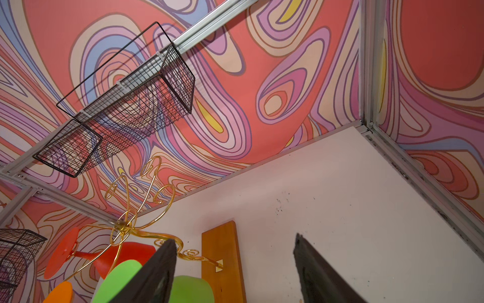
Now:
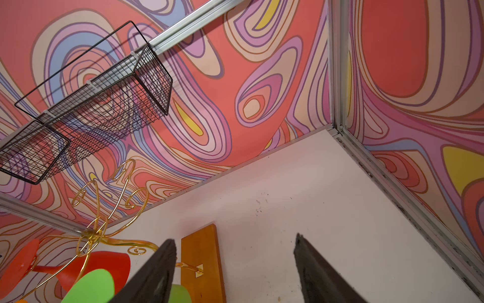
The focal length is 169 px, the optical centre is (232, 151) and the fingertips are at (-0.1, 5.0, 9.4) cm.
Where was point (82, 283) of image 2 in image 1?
[116, 272]
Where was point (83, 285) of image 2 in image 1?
[116, 273]
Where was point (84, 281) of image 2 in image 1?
[117, 269]
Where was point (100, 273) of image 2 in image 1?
[132, 263]
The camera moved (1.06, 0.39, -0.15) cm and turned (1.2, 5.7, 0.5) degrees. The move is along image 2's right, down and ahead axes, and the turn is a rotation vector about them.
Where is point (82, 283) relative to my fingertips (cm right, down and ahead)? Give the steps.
In image 1: (116, 272)
Lens distortion: small
Corrected for the turn = (116, 272) rotated by (-1.2, -5.7, -0.5) degrees = (88, 289)
Parallax in x = 88 - 82 = 6 px, too small to triangulate
Estimated depth ≈ 19.4 cm
Right of the camera ≈ -17.2 cm
Down from the camera ≈ 14.3 cm
Offset = (right, down, depth) - fingertips = (-17.2, 14.3, 19.4) - (-0.1, 5.0, 9.4) = (-17.1, 9.3, 10.0) cm
Between the fingers? no
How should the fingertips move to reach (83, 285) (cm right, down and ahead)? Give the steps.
In image 1: (116, 273)
Lens distortion: small
Corrected for the turn = (116, 273) rotated by (-1.2, -5.7, -0.5) degrees = (88, 290)
Parallax in x = 88 - 83 = 5 px, too small to triangulate
Estimated depth ≈ 19.3 cm
Right of the camera ≈ -17.0 cm
Down from the camera ≈ 14.4 cm
Offset = (right, down, depth) - fingertips = (-17.0, 14.4, 19.3) - (-0.1, 5.0, 9.4) = (-16.9, 9.4, 9.9) cm
Between the fingers? no
